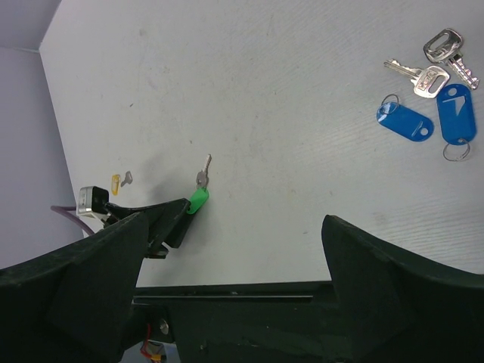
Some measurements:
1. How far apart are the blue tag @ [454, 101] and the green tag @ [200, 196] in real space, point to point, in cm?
The segment joining the blue tag @ [454, 101] and the green tag @ [200, 196] has a length of 32cm.
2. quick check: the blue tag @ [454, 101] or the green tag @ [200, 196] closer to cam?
The blue tag @ [454, 101] and the green tag @ [200, 196] differ in depth, and the closer of them is the blue tag.
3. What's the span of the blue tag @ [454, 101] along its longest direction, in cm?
In the real world, the longest dimension of the blue tag @ [454, 101] is about 5cm.
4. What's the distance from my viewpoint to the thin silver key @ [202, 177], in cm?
The thin silver key @ [202, 177] has a depth from the camera of 44cm.
